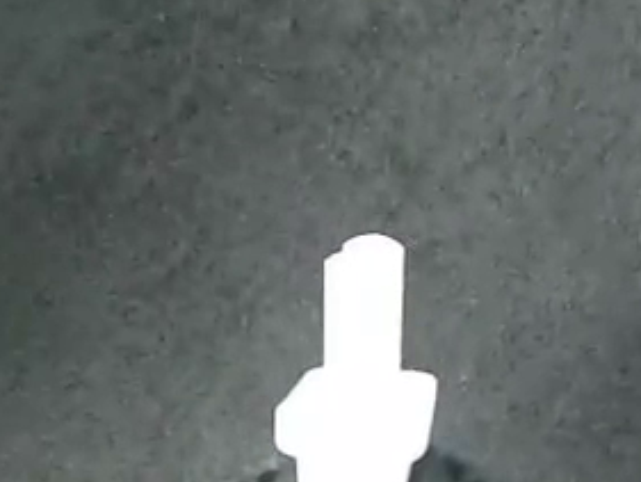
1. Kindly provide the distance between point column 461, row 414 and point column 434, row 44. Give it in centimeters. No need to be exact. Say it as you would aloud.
seven centimetres
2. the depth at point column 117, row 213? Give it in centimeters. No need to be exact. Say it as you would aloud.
twenty centimetres
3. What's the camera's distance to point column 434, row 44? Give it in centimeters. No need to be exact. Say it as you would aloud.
twenty centimetres
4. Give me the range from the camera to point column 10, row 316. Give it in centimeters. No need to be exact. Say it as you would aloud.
twenty-one centimetres
